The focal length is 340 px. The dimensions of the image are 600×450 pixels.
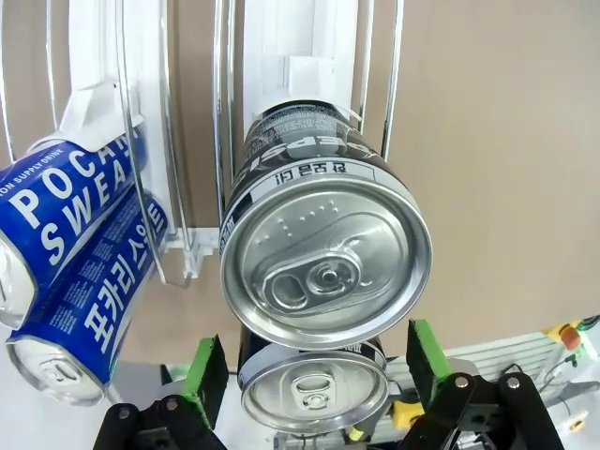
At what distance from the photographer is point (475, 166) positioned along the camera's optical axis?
0.230 m

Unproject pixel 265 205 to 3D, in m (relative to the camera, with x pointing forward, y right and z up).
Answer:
(0.076, -0.009, 0.008)

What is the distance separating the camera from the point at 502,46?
0.594 feet

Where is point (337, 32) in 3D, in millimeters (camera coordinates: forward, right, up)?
(172, 18, 122)

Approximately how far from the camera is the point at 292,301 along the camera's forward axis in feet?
0.281

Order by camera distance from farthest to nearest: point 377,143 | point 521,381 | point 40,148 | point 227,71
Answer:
point 377,143
point 227,71
point 40,148
point 521,381

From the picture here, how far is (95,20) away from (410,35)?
19.8cm

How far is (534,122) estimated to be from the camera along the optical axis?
21.3 cm

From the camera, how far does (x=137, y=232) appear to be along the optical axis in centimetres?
18.0

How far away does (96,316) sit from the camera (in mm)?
124

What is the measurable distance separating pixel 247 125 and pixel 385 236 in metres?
0.148

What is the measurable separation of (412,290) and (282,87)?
0.497 ft

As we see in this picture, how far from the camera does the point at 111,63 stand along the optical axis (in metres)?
0.165

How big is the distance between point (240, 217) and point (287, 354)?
49 mm

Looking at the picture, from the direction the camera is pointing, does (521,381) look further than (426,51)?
No

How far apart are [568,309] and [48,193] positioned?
513 millimetres

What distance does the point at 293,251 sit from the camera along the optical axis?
0.260 feet

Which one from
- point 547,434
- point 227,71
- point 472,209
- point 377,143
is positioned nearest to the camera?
point 547,434

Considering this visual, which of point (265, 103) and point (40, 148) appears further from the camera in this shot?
point (265, 103)

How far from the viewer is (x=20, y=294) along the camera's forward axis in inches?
3.35

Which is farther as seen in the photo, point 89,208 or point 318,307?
point 89,208

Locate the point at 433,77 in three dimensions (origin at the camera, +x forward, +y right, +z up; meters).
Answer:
(0.194, 0.083, 0.108)
